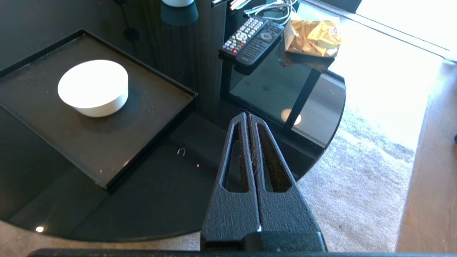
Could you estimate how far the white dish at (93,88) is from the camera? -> 428 mm.
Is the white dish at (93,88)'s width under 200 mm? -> Yes.
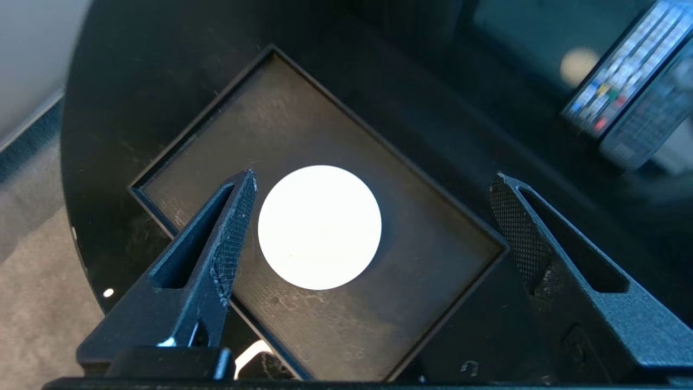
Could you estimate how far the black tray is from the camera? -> 370 mm.
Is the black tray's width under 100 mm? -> No.
